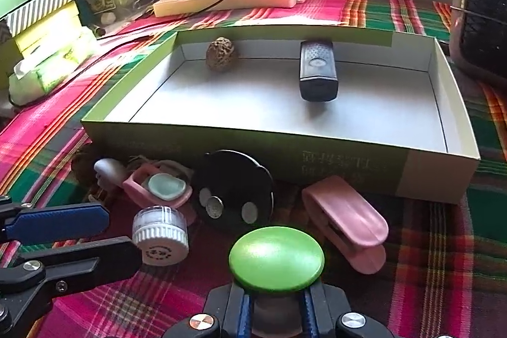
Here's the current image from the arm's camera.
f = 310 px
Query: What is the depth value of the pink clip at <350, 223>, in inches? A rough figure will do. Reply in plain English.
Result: The camera is separated from the pink clip at <350, 223> by 5in.
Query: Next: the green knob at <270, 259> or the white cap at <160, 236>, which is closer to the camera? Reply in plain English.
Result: Of the green knob at <270, 259> and the white cap at <160, 236>, the shallower in depth is the green knob.
